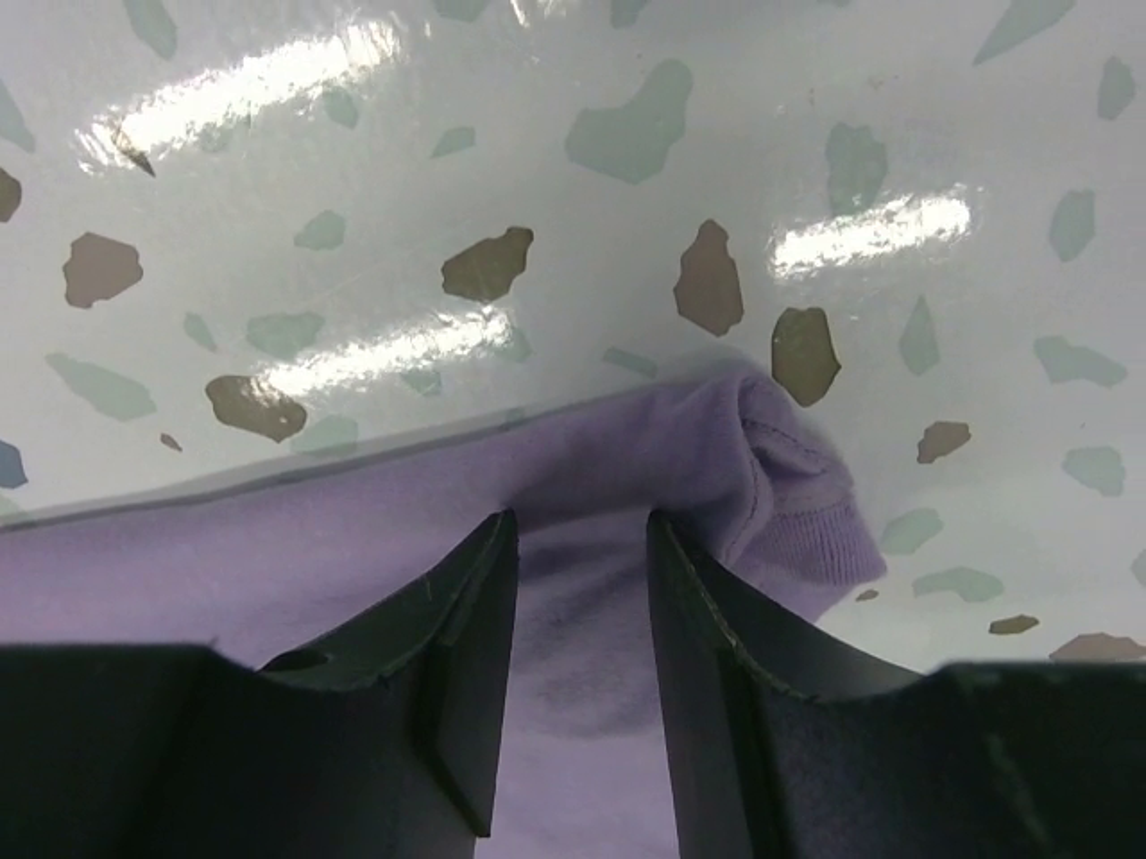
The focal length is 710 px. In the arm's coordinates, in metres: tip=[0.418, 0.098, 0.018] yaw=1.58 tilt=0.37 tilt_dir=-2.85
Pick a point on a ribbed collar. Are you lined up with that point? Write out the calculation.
Ribbed collar: pixel (799, 512)
Spot straight below the gripper: (583, 512)
Offset right in the picture ~ 0.046 m
Offset up in the picture ~ 0.004 m
Picture right, in the arm's axes = (cos(yaw), sin(yaw)) = (cos(1.58), sin(1.58)) = (-0.009, 1.000)
Picture up, in the arm's axes = (-sin(yaw), cos(yaw)) = (-1.000, -0.009)
Move = offset right * picture right + offset up * picture up = 0.046 * (-0.009, 1.000) + 0.004 * (-1.000, -0.009) = (-0.004, 0.046) m
New position = tip + move = (0.418, 0.098) + (-0.004, 0.046) = (0.414, 0.144) m
Length of the move = sqrt((-0.004)**2 + 0.046**2) = 0.046 m
Lined up (within 0.02 m)? 0.046 >= 0.02, so no
